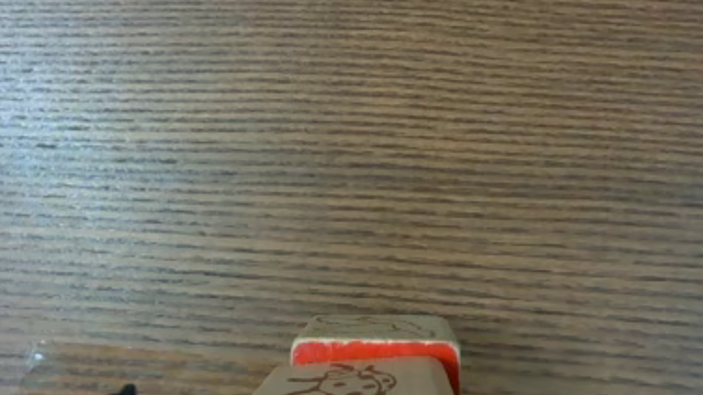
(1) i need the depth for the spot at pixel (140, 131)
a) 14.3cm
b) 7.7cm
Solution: a
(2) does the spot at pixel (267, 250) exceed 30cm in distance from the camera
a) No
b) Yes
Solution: a
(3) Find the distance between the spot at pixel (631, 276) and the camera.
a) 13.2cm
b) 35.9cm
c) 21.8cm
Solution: a
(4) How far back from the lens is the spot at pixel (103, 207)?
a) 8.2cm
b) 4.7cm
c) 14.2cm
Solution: c
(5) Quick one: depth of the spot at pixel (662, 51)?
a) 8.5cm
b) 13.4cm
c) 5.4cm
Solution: b
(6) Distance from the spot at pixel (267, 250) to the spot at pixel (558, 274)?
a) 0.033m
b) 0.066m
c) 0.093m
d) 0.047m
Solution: b
